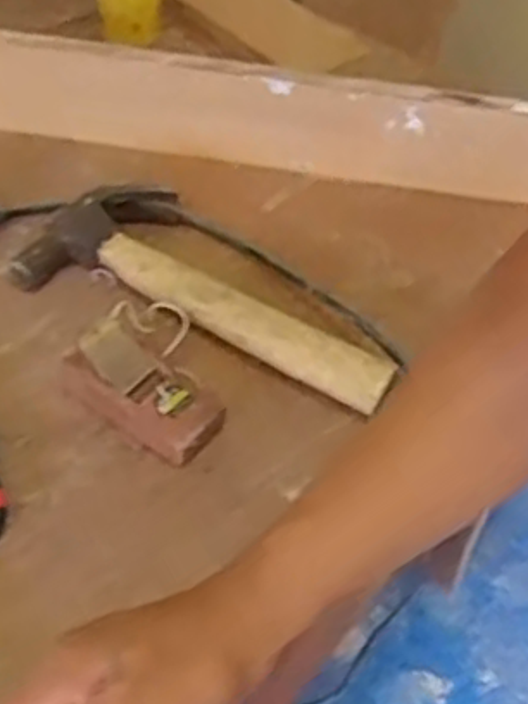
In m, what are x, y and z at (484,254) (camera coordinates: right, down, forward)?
(0.165, -0.073, 0.745)

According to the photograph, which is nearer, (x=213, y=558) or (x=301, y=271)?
(x=213, y=558)

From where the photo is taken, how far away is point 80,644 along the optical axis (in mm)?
411

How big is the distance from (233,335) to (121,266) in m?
0.097

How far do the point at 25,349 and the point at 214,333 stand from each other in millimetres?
130

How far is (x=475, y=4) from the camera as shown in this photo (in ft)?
4.116

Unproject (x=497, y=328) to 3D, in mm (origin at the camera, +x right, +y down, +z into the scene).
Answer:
(101, -10, 432)

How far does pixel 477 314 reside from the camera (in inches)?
17.25

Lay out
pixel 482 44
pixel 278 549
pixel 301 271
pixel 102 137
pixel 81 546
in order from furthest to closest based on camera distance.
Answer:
pixel 482 44 → pixel 102 137 → pixel 301 271 → pixel 81 546 → pixel 278 549

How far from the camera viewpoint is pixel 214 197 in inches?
31.02

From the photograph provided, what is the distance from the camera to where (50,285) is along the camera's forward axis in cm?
71.5

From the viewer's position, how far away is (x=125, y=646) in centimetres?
40.5

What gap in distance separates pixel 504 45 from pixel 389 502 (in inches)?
40.52

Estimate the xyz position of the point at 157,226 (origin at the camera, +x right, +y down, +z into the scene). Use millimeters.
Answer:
(-81, -95, 757)

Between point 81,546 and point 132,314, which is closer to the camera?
point 81,546

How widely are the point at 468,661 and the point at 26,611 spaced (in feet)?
3.085

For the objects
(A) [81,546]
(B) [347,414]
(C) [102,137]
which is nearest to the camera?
(A) [81,546]

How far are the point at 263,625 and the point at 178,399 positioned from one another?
0.234m

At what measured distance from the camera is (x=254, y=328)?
2.221 feet

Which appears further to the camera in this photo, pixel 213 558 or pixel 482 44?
pixel 482 44

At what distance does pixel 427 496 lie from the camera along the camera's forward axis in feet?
1.417

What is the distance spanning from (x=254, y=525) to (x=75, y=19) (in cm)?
56.8

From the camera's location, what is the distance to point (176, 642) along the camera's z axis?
1.336ft
